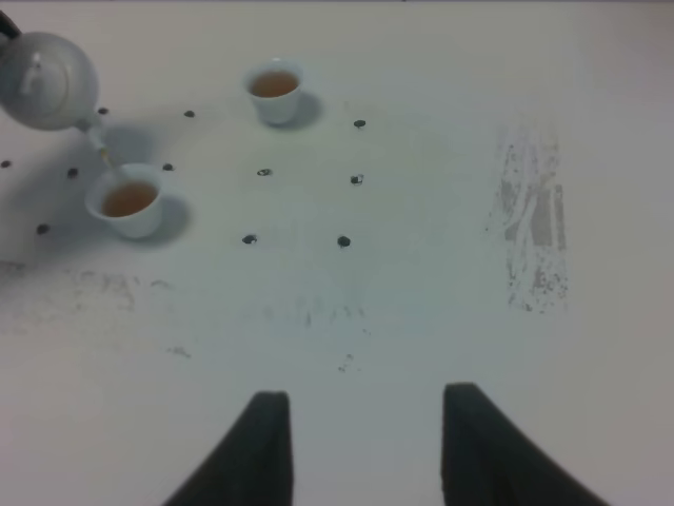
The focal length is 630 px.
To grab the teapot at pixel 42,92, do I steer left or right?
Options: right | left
left
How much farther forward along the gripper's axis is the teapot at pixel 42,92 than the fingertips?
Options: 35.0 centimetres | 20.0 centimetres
35.0 centimetres
